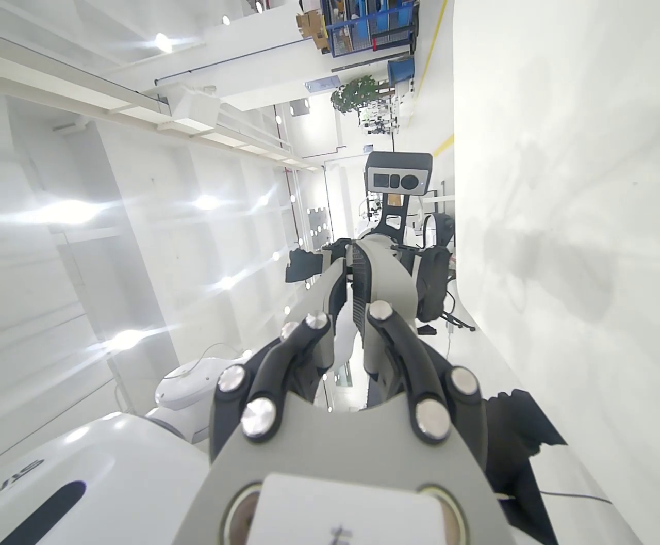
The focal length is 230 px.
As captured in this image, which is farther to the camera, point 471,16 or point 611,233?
point 471,16

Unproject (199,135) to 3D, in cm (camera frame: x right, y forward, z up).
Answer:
(-305.7, 465.3, 241.0)

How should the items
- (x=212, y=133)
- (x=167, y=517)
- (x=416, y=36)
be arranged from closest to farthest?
(x=167, y=517), (x=416, y=36), (x=212, y=133)

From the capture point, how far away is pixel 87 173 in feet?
11.09

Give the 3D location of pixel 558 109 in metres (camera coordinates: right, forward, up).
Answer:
(0.173, 0.190, 0.120)

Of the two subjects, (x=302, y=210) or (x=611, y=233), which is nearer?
(x=611, y=233)

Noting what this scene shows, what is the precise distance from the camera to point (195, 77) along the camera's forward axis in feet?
14.19

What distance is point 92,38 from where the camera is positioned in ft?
10.95

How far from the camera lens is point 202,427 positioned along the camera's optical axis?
0.44 metres

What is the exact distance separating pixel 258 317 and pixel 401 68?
6.37 metres

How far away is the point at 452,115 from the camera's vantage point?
8.830 feet

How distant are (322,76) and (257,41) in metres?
1.23

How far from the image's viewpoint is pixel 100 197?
3.48 meters

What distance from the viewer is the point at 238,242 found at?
544.8cm

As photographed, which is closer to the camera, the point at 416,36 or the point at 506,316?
the point at 506,316

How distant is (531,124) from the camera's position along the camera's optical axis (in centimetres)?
22.4

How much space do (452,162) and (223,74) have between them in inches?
178.28

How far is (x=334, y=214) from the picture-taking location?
7201 millimetres

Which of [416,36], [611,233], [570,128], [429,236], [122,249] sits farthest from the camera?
[416,36]

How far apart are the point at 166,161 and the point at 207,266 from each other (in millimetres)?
2043

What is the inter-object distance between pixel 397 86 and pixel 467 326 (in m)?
5.07

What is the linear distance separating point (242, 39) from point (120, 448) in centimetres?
587.2

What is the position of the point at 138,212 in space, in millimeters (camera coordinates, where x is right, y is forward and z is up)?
(-3439, 3744, 692)
